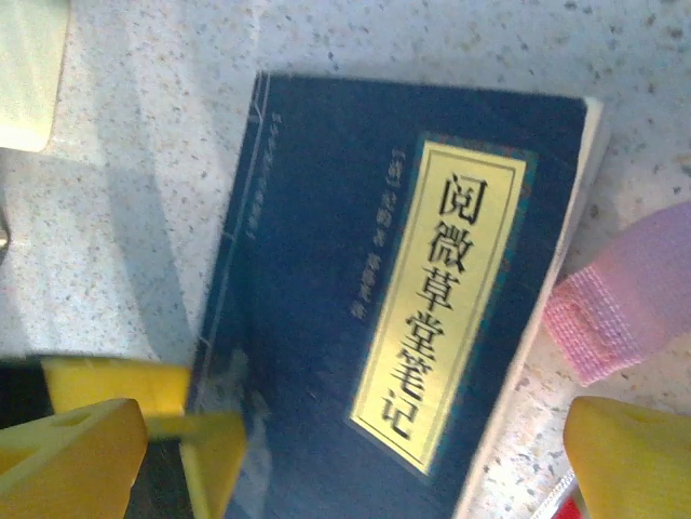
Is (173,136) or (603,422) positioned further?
(173,136)

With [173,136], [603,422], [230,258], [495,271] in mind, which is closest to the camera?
[603,422]

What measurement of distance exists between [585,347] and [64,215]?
1.027ft

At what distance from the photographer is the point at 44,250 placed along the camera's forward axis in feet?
0.991

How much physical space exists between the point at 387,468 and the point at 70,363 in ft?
0.462

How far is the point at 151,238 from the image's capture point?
22.6 cm

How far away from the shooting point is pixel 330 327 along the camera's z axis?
0.474 feet

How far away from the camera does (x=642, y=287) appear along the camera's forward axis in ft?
0.346

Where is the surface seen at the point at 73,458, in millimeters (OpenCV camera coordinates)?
(-47, 34, 72)

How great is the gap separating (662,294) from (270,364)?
12.7 centimetres

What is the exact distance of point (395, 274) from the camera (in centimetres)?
12.8

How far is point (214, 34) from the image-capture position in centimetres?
19.6

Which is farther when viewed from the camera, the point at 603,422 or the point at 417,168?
the point at 417,168

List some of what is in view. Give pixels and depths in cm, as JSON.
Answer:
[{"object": "yellow title label", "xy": [448, 292], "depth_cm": 11.7}]

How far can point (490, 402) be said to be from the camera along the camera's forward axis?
111mm

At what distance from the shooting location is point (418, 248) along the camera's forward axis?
12.3cm

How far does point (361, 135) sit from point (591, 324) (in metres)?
0.087

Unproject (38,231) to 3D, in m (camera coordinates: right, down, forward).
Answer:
(-0.227, -0.023, 0.308)
